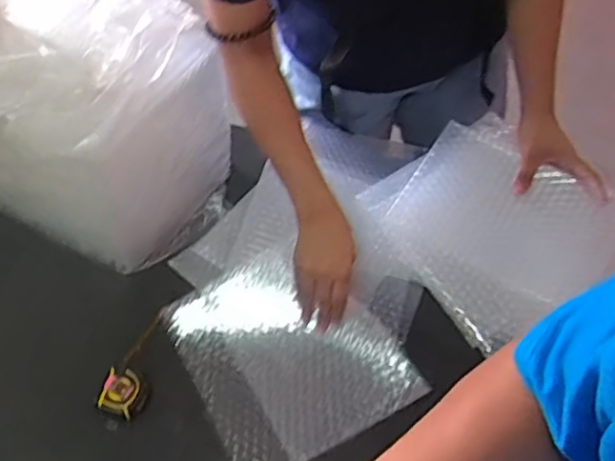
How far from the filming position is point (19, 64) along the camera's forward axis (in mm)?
651

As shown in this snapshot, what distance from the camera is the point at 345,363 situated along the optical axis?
75.9 centimetres

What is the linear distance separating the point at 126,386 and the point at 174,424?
71 millimetres

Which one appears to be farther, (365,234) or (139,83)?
(365,234)

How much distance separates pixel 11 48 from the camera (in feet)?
2.229

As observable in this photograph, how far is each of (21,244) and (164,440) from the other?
0.322 meters

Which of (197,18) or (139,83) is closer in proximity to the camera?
(139,83)

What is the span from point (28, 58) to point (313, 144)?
0.441 m

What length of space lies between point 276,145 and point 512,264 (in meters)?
0.327

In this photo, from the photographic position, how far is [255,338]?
0.769m

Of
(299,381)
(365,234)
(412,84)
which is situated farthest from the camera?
(412,84)

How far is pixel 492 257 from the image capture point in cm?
82.2

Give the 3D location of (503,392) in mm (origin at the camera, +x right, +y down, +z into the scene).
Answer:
(116, 97, 398)

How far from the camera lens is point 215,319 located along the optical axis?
772 millimetres

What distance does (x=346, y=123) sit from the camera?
97.1 centimetres

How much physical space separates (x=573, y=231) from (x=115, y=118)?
0.577 metres

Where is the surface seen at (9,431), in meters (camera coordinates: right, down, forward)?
(-0.337, 0.229, 0.692)

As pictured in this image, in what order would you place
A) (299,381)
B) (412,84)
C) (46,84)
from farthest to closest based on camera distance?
(412,84) → (299,381) → (46,84)

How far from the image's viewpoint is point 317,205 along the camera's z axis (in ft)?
2.441

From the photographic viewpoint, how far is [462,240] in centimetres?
82.9

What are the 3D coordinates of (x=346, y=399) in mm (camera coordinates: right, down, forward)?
(43, 192, 737)

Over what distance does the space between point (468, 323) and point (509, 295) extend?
6.0 cm

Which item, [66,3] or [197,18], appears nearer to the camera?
[197,18]
